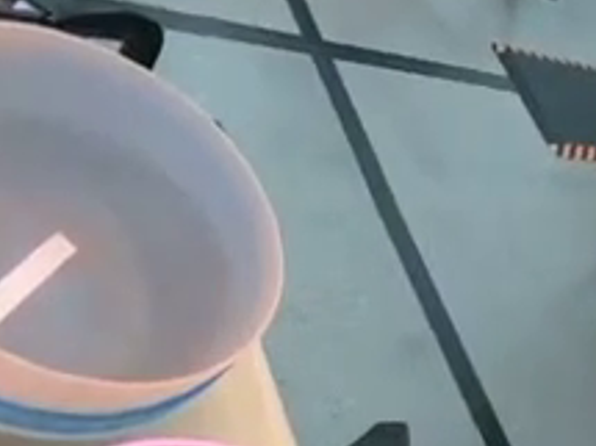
The distance from the camera to point <164, 403> is 0.35 meters.
The distance from the camera to point <375, 270> is 2.10 meters.
The distance from the camera to point <497, 405> is 1.99 meters.
The distance from the camera to point <151, 90> is 0.43 meters.
The distance from the camera to point <145, 29> is 0.81 meters.
